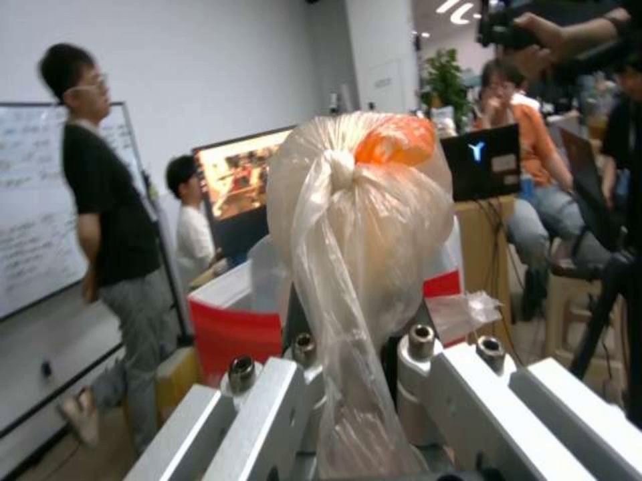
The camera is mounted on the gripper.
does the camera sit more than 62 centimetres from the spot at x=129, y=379 Yep.
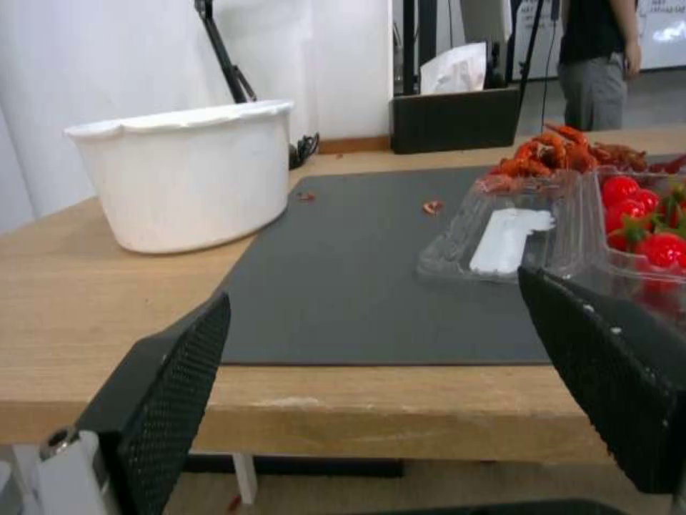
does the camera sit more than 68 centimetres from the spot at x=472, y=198 Nope.
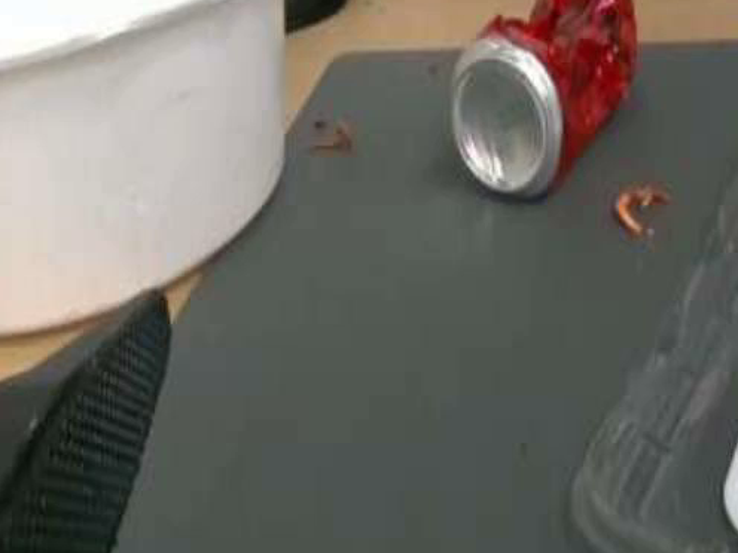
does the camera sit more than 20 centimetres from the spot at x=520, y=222 Yep.
